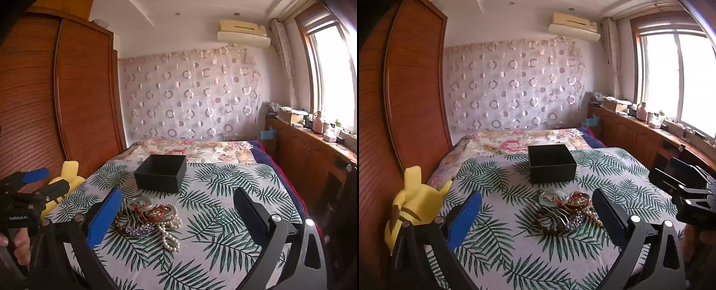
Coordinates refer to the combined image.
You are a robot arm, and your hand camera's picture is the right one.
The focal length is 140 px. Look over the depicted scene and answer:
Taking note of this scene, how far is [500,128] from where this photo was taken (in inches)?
86.54

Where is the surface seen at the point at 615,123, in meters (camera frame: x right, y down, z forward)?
(1.055, -0.381, 1.617)

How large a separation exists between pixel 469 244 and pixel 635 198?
0.417 meters

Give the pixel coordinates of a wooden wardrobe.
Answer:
[403, 100]

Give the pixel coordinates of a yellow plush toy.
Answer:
(412, 200)

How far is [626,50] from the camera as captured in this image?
4.496 feet

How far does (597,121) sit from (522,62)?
4.903 feet

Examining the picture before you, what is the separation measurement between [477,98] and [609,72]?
7.355ft

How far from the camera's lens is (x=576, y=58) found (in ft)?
6.033

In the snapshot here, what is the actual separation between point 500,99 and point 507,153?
1.249 m

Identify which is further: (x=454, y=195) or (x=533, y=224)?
(x=454, y=195)

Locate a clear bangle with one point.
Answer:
(553,196)

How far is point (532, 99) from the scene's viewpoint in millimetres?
2080

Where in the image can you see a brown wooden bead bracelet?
(547, 226)

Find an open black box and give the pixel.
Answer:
(551, 163)

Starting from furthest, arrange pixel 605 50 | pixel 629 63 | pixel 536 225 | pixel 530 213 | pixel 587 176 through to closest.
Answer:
pixel 605 50
pixel 629 63
pixel 587 176
pixel 530 213
pixel 536 225

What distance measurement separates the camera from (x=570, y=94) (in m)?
2.105

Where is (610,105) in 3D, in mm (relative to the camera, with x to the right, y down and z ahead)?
(1047, -677, 1701)

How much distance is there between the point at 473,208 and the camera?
91mm

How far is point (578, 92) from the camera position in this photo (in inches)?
82.76

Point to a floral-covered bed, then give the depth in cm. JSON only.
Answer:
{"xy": [520, 139], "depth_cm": 139.1}

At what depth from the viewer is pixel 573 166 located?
358mm

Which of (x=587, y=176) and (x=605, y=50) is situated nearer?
(x=587, y=176)
